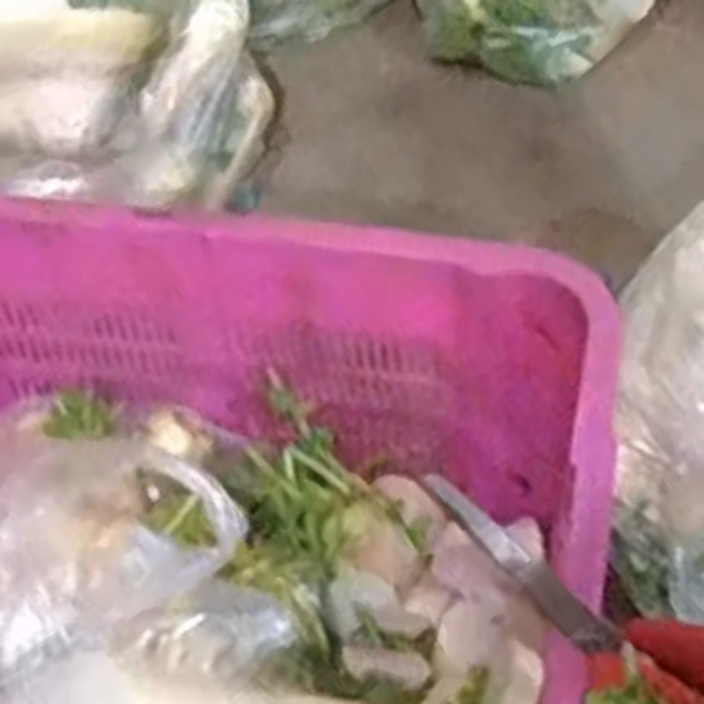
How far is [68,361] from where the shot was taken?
42.13 inches

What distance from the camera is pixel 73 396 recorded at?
3.385 ft

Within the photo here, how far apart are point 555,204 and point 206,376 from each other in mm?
532

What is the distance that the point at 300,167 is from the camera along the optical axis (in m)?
1.482

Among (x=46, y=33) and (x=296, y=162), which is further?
(x=296, y=162)

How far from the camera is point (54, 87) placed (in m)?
1.022

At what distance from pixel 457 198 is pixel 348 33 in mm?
290

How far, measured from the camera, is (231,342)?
99.2 cm

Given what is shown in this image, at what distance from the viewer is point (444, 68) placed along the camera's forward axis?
1.498 metres

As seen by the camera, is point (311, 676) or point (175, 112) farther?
point (175, 112)

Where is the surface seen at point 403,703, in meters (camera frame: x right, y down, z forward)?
(0.034, 0.220, 0.779)

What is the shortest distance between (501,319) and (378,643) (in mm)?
248

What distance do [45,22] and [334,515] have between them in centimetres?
46.2

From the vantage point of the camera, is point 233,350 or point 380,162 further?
point 380,162

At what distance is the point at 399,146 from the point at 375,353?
1.831ft

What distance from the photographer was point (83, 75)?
1.023 meters

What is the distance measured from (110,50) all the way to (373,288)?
0.318 meters

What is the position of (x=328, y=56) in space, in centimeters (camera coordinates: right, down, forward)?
(-2.9, -38.0, 153.1)

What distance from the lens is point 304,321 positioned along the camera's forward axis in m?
0.964

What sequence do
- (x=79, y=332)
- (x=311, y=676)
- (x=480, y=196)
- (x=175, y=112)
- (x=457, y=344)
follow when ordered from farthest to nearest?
(x=480, y=196) → (x=175, y=112) → (x=79, y=332) → (x=457, y=344) → (x=311, y=676)

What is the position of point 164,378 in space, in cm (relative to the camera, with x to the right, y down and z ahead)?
(-16.0, 2.1, 106.6)

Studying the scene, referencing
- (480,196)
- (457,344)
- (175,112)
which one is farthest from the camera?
(480,196)

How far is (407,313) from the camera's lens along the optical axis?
36.78 inches
